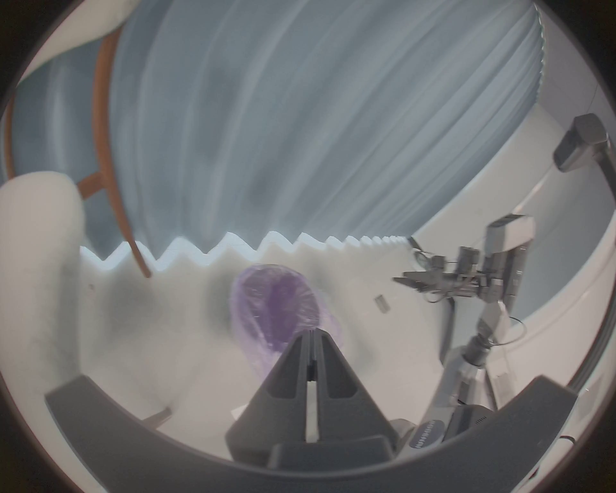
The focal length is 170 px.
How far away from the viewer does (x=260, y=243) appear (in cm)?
73.9

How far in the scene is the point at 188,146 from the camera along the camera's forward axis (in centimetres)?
32.1

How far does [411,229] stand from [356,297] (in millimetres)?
1290

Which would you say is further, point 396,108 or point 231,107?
point 396,108

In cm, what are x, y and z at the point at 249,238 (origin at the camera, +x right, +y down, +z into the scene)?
(-25.3, -3.5, 69.6)

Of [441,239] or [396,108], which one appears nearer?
[396,108]

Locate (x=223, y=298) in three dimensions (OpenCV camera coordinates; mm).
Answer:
(-295, 180, 529)

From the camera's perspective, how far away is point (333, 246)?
43.09 inches

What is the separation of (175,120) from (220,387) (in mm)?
698

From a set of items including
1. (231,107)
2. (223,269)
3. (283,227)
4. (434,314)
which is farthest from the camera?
(434,314)

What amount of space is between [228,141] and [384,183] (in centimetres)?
69.5

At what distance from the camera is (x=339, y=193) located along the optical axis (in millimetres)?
690

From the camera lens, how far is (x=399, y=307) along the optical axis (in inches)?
41.11

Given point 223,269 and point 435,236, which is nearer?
point 223,269

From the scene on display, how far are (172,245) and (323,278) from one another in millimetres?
718

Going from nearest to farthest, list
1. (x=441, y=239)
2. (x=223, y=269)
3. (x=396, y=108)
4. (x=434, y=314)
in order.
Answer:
(x=396, y=108), (x=223, y=269), (x=434, y=314), (x=441, y=239)

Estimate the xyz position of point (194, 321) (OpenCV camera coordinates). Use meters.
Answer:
(-0.355, 0.235, 0.430)

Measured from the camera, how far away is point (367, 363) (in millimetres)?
669

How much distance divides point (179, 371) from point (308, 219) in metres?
0.754

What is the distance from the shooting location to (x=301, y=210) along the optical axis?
2.328 ft

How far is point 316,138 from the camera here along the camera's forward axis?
0.434 metres

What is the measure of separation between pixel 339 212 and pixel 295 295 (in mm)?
500

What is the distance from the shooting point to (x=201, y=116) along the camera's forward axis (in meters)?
0.281
